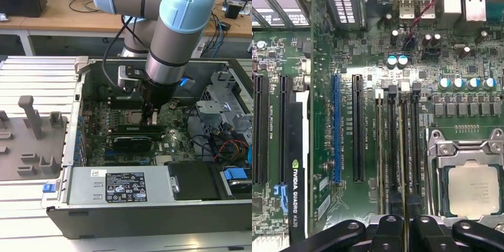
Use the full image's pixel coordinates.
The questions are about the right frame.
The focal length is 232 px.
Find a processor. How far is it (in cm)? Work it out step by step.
Position in the image: (482, 191)
Edge pixels: (447, 189), (499, 189)
Size in the image = 499 - 447 = 52 px
Physical size ≈ 4.5 cm
Depth = focal length × physical size / size in the image = 232 × 4.5 / 52 = 20.1 cm
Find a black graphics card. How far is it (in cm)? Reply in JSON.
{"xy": [296, 171], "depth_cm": 12.7}
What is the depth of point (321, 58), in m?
0.15
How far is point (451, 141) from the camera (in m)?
0.20
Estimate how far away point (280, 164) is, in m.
0.19
